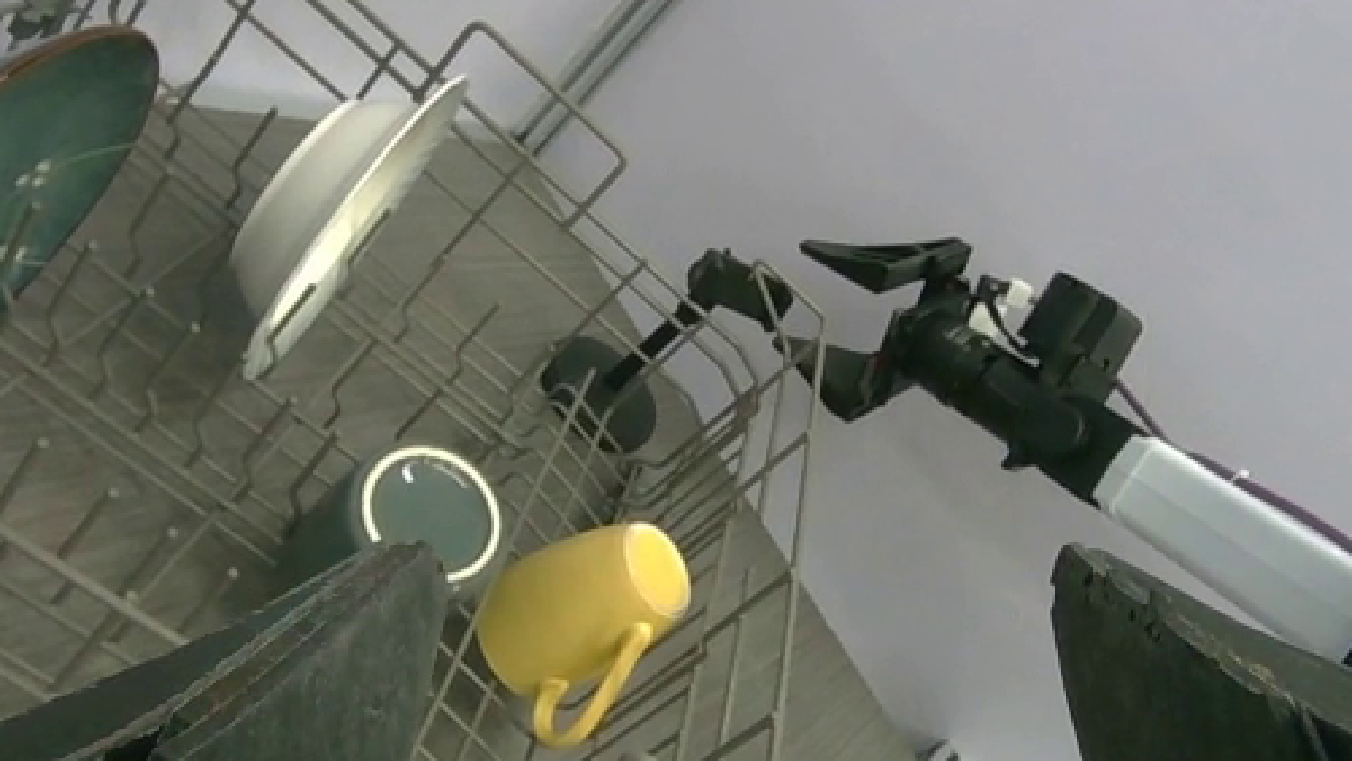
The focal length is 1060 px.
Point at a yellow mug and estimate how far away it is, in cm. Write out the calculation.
Position in the image: (581, 605)
Edge pixels: (517, 691), (645, 524)
Apparent size = √((645 - 517)² + (691 - 524)²) = 210 px
Actual size ≈ 11.7 cm
Distance from the camera = focal length × actual size / apparent size = 1060 × 11.7 / 210 = 59.1 cm
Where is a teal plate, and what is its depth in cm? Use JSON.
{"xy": [12, 152], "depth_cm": 43.1}
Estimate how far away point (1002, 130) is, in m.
0.872
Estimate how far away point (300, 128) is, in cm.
80.9
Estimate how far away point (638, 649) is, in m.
0.565
